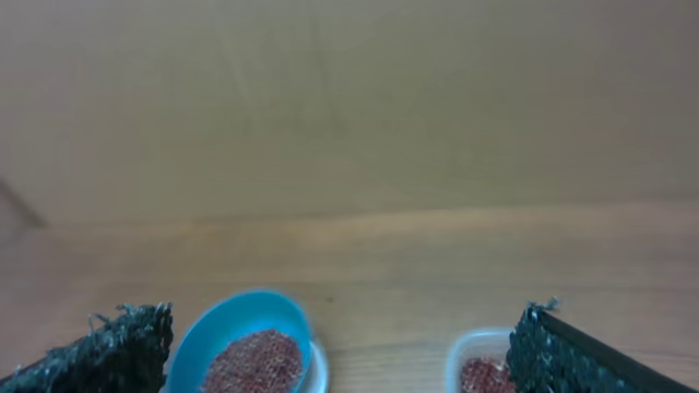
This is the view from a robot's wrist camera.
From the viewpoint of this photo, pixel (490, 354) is 15.2 inches away.
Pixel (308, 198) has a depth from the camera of 26.7 inches.
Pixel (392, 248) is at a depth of 23.2 inches.
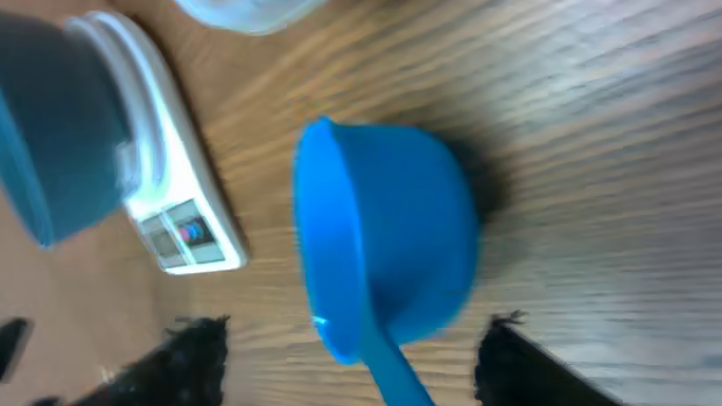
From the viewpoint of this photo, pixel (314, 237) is 6.3 inches away.
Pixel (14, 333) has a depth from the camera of 13.5 inches.
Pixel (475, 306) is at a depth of 6.9 inches.
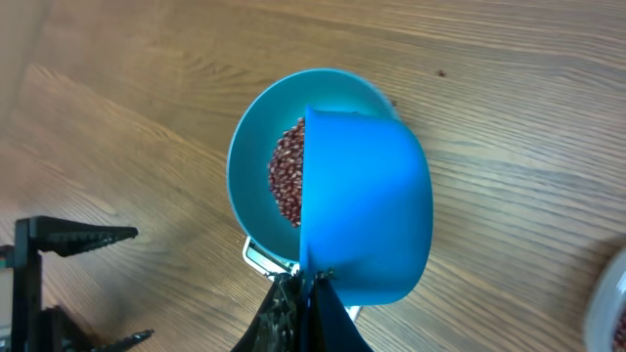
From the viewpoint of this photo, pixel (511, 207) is 11.3 inches away.
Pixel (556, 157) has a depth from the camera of 11.0 inches.
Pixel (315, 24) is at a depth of 15.8 inches.
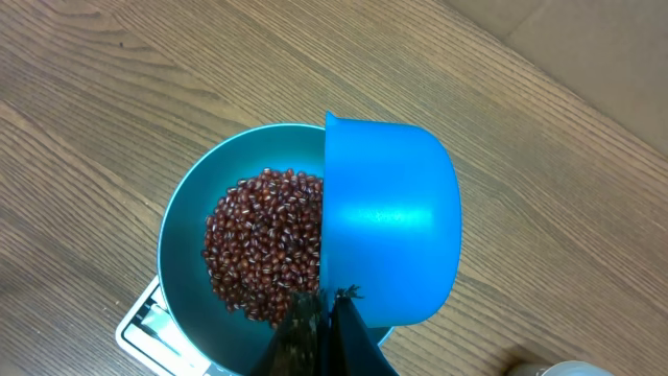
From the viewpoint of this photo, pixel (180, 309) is 8.2 inches away.
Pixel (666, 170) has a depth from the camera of 15.4 inches.
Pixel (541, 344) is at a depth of 13.1 inches.
